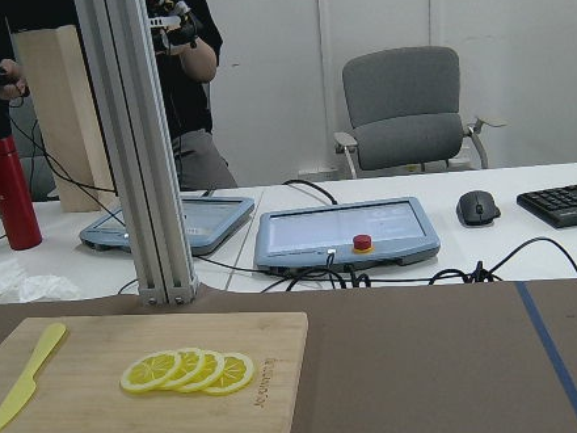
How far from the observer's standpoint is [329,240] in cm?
101.8

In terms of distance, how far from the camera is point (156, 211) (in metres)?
0.660

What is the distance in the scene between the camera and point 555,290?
0.660 m

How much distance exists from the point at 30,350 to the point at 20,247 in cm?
64.8

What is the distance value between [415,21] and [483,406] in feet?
7.028

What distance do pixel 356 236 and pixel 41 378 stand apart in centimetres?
54.3

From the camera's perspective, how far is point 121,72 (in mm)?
606

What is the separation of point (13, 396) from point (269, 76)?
83.69 inches

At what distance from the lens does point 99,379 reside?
56.0 centimetres

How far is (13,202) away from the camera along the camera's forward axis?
45.99 inches

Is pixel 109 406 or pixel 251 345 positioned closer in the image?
pixel 109 406

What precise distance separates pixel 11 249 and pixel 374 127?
57.41 inches

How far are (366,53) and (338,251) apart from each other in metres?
1.670

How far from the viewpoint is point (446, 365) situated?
56.0 centimetres

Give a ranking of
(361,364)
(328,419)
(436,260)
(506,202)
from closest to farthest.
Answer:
1. (328,419)
2. (361,364)
3. (436,260)
4. (506,202)

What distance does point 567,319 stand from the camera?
60.9 cm

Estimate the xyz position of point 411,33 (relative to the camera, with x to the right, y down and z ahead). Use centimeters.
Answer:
(47.8, -71.3, 243.3)

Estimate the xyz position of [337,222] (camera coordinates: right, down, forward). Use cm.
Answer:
(8.7, 1.1, 108.5)

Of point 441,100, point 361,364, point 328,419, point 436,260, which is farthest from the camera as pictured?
point 441,100

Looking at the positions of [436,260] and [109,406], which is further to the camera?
[436,260]

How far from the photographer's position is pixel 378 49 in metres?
2.463

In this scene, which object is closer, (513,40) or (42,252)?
(42,252)

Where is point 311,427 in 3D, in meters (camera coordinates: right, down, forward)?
(0.019, 0.177, 0.500)
